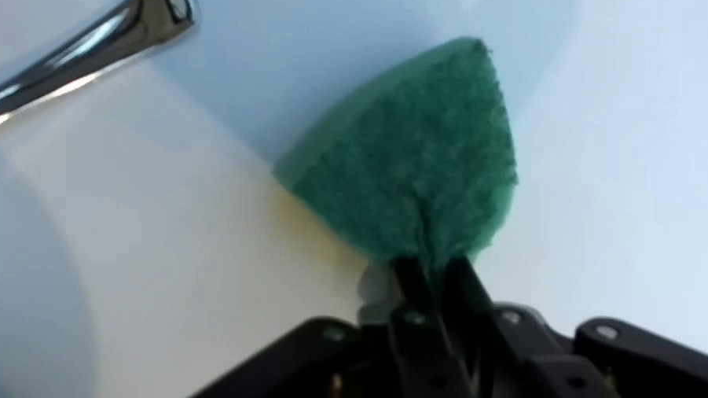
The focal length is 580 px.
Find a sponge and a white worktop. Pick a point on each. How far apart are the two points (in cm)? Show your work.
Sponge: at (419, 141), depth ≈ 16.7 cm
White worktop: at (663, 165), depth ≈ 19.1 cm
Difference across the image ≈ 8.5 cm
Depth difference = 19.1 − 16.7 = 2.4 cm
Total distance = √(difference across the image² + depth difference²) = √(8.5² + 2.4²) = 8.8 cm
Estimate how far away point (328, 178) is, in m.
0.169
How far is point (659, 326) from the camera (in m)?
0.203
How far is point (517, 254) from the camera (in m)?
0.193
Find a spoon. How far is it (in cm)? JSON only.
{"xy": [11, 97], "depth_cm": 16.3}
